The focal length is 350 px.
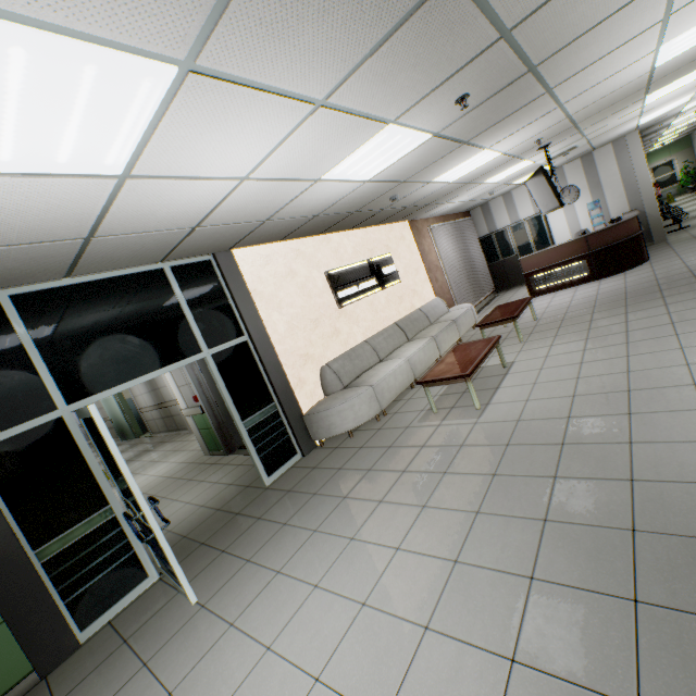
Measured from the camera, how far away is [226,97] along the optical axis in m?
1.97

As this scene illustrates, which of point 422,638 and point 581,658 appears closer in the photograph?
point 581,658

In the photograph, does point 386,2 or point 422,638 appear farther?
point 422,638

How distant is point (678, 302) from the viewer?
17.7ft

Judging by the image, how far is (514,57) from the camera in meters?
2.86

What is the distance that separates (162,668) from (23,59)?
12.1ft

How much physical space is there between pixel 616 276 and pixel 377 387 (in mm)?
7181

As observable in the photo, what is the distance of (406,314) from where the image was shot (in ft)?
27.6

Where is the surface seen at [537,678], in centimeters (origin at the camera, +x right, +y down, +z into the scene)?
(90, 157, 165)

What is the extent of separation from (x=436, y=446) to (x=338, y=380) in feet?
7.29

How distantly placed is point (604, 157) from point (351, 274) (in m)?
9.43

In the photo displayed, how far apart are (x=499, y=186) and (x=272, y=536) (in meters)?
10.5

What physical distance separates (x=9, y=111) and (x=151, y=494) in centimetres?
665

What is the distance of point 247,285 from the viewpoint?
525 cm

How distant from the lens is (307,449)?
541cm

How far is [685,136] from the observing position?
21.2 metres

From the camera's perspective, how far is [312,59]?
1945 millimetres

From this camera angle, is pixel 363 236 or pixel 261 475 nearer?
pixel 261 475

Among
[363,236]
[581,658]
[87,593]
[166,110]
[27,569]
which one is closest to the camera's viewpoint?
[581,658]

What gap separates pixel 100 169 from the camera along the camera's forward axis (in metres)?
2.14

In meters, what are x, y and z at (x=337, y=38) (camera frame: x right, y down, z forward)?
(-0.06, -1.66, 1.87)

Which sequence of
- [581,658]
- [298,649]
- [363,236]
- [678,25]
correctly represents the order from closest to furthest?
[581,658] → [298,649] → [678,25] → [363,236]

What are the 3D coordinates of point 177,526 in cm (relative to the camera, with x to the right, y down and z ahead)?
(-232, 244, 475)
